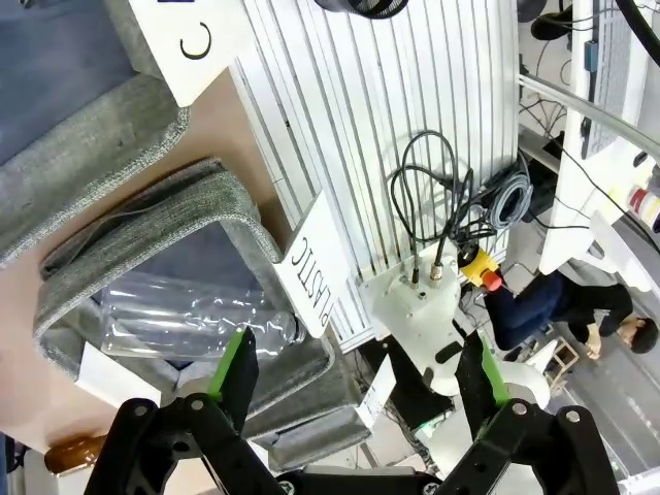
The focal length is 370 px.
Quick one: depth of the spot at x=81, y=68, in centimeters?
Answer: 22.3 centimeters
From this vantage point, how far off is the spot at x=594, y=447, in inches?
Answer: 2.9 inches
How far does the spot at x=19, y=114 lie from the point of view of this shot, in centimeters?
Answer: 20.8 centimeters
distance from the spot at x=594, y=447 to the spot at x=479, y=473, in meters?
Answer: 0.039 meters
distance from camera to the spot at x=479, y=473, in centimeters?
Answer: 7.4 centimeters
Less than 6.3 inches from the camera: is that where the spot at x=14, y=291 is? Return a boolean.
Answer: False
